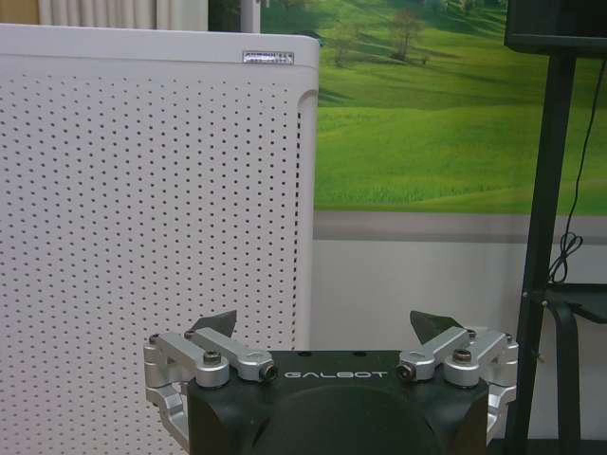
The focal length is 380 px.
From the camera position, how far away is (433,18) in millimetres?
991

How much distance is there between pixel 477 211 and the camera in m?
1.072

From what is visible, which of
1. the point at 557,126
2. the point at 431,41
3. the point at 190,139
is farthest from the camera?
the point at 431,41

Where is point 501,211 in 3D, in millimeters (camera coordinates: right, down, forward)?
(571, -64, 1073)

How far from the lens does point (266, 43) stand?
20.25 inches

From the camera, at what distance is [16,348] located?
564 millimetres

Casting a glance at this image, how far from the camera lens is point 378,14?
990 millimetres

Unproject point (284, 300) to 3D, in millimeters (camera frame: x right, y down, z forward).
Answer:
(-30, 101, 563)

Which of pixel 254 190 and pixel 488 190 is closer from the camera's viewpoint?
pixel 254 190

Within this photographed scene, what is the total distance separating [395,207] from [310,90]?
0.609 m

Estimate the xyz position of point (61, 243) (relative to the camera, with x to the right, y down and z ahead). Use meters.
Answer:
(-0.354, 0.013, 0.542)

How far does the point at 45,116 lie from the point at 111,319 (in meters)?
0.306

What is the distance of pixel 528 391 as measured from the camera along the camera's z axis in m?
1.008

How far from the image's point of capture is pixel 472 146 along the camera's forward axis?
1.043m

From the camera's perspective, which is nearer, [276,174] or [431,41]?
[276,174]

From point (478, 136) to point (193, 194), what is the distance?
84.8 centimetres

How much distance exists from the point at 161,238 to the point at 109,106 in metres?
0.197

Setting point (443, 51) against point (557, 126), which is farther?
point (443, 51)

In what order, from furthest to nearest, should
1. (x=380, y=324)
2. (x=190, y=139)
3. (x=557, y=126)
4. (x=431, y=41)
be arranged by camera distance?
(x=380, y=324)
(x=431, y=41)
(x=557, y=126)
(x=190, y=139)

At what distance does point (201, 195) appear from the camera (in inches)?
21.12

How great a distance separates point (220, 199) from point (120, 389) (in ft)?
1.105

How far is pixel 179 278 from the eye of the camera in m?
0.553

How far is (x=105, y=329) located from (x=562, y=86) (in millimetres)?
1095
